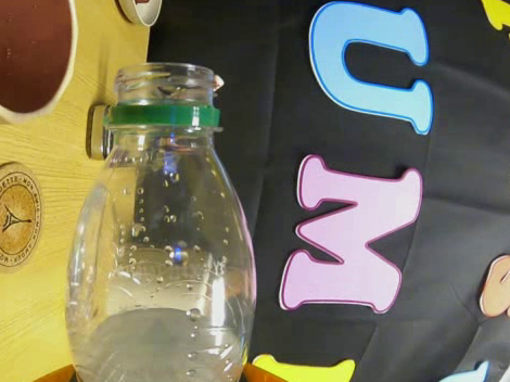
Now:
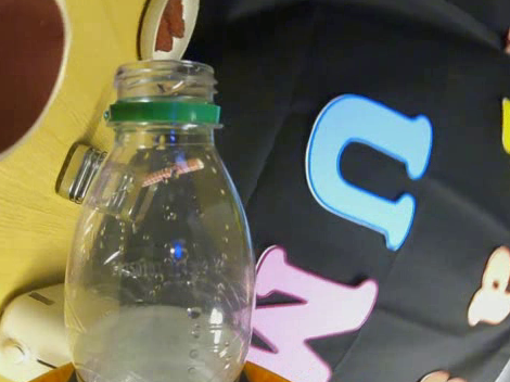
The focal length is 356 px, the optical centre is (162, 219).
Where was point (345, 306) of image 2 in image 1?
[395, 200]
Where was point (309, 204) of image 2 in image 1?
[330, 108]
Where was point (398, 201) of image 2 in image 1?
[413, 88]
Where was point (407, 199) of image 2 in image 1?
[421, 85]
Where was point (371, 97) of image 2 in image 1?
[354, 0]
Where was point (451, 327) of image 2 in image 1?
[503, 205]
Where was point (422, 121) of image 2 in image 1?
[409, 12]
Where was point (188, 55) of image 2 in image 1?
[161, 1]
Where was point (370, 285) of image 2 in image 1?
[412, 175]
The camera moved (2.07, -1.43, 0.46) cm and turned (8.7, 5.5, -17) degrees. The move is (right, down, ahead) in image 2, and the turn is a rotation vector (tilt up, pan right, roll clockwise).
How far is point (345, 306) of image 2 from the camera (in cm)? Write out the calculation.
In image 1: (395, 200)
Lens distortion: too large to triangulate
Estimated depth: about 62.2 cm
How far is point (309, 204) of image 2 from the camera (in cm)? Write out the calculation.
In image 1: (330, 108)
Lens distortion: too large to triangulate
Estimated depth: about 64.4 cm
